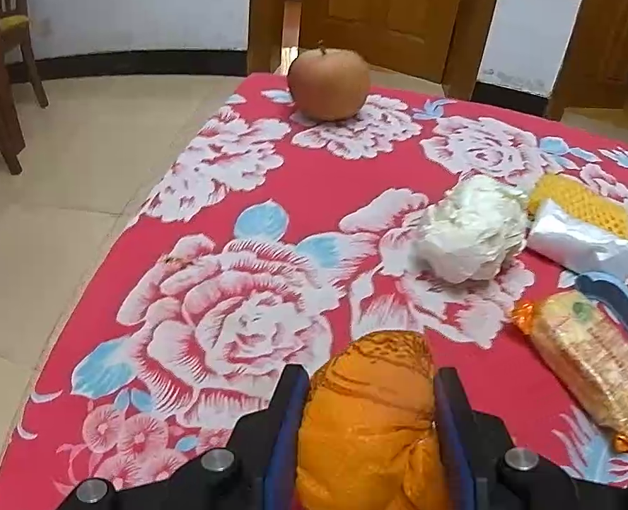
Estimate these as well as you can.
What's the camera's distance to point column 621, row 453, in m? 0.153 m
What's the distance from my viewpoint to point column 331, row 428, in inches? 3.9 in
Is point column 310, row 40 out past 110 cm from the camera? yes
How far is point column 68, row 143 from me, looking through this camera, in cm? 137.7 cm
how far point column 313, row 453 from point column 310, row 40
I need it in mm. 2275 mm
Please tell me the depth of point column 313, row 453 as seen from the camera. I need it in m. 0.099 m
